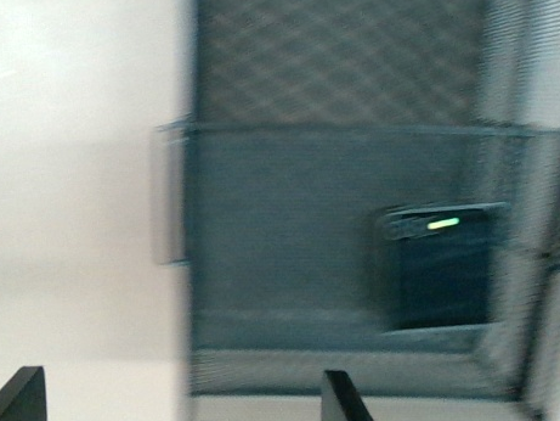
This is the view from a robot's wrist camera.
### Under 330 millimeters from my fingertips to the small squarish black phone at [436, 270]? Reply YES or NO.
YES

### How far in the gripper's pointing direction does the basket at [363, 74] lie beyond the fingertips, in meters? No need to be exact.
around 0.25 meters

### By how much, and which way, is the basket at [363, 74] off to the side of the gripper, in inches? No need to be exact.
right: 5 inches

